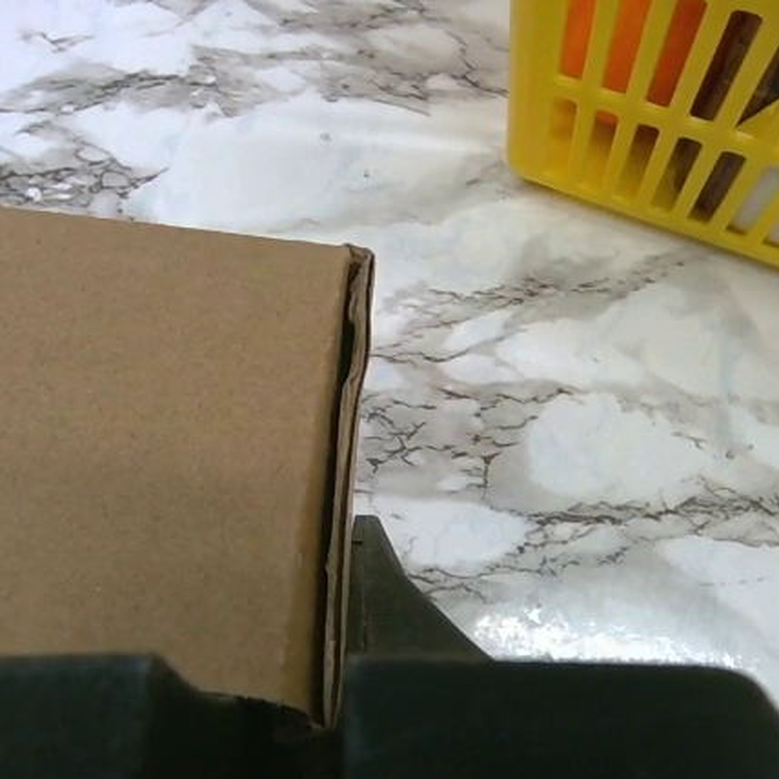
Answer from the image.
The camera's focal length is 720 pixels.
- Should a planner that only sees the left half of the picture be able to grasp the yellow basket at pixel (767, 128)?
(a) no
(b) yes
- a
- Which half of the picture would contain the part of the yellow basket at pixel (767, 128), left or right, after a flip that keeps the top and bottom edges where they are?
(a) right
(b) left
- b
